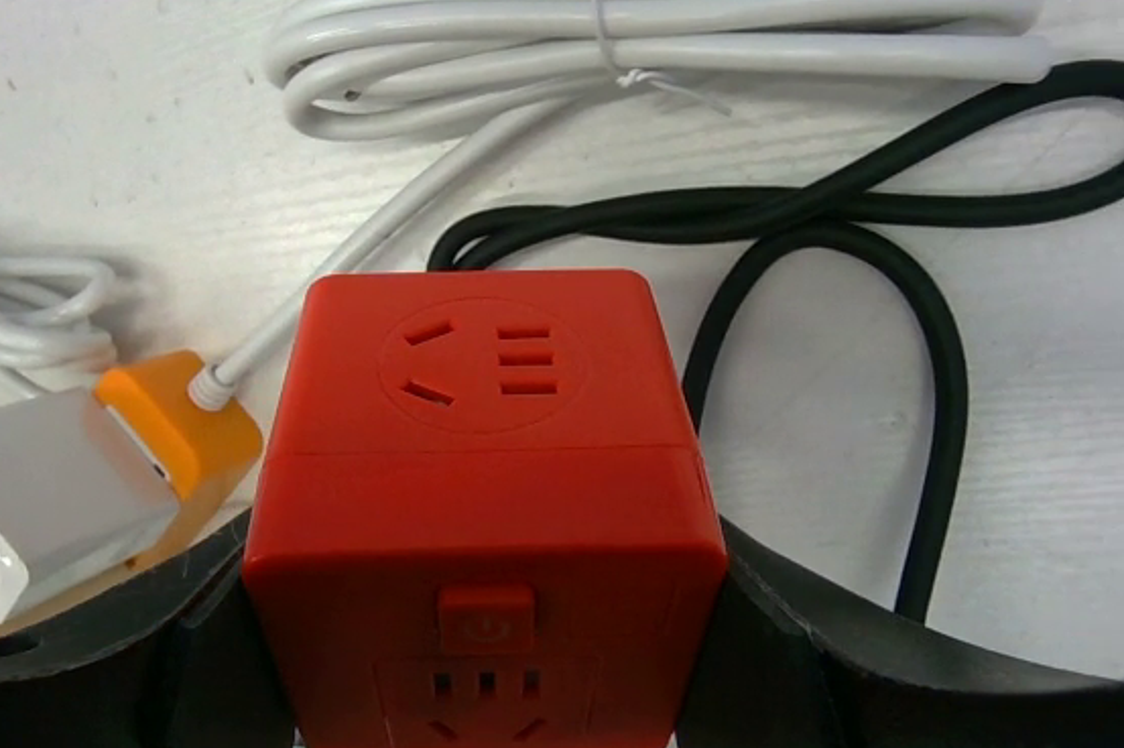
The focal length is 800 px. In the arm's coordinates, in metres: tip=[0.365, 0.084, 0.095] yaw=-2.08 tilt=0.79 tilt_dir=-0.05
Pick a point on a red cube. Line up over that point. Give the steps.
Red cube: pixel (484, 570)
Spot straight below the gripper: (486, 501)
Gap right in the image ≈ 0.022 m
Gap up in the image ≈ 0.008 m, after correcting for the viewing angle (in raw pixels, the point is below the landing spot)
Image right, in the arm's axes = (cos(yaw), sin(yaw)) = (cos(-2.08), sin(-2.08)) = (-0.487, -0.873)
Image up, in the arm's axes = (-sin(yaw), cos(yaw)) = (0.873, -0.487)
Move = gap right * image right + gap up * image up = 0.022 * (-0.487, -0.873) + 0.008 * (0.873, -0.487) = (-0.004, -0.023) m
Target = tip + move = (0.365, 0.084) + (-0.004, -0.023) = (0.361, 0.061) m
Length of the move = sqrt((-0.004)^2 + (-0.023)^2) = 0.023 m
Lined up already (within 0.02 m)? 0.023 >= 0.02, so no
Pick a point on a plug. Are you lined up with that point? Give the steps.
Plug: pixel (33, 494)
Spot straight below the gripper: (486, 501)
Gap right in the image ≈ -0.144 m
Gap up in the image ≈ -0.021 m
Image right, in the arm's axes = (cos(yaw), sin(yaw)) = (cos(-2.08), sin(-2.08)) = (-0.487, -0.873)
Image up, in the arm's axes = (-sin(yaw), cos(yaw)) = (0.873, -0.487)
Move = gap right * image right + gap up * image up = -0.144 * (-0.487, -0.873) + (-0.021) * (0.873, -0.487) = (0.052, 0.136) m
Target = tip + move = (0.365, 0.084) + (0.052, 0.136) = (0.417, 0.220) m
Length of the move = sqrt(0.052^2 + 0.136^2) = 0.146 m
Lined up (within 0.02 m)? 0.146 >= 0.02, so no
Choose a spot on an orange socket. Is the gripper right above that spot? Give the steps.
Orange socket: pixel (204, 452)
Spot straight below the gripper: (486, 501)
Gap right in the image ≈ -0.125 m
Gap up in the image ≈ -0.017 m, after correcting for the viewing angle (in raw pixels, the point is above the landing spot)
Image right, in the arm's axes = (cos(yaw), sin(yaw)) = (cos(-2.08), sin(-2.08)) = (-0.487, -0.873)
Image up, in the arm's axes = (-sin(yaw), cos(yaw)) = (0.873, -0.487)
Move = gap right * image right + gap up * image up = -0.125 * (-0.487, -0.873) + (-0.017) * (0.873, -0.487) = (0.046, 0.117) m
Target = tip + move = (0.365, 0.084) + (0.046, 0.117) = (0.411, 0.201) m
Length of the move = sqrt(0.046^2 + 0.117^2) = 0.126 m
Lined up (within 0.02 m)? 0.126 >= 0.02, so no
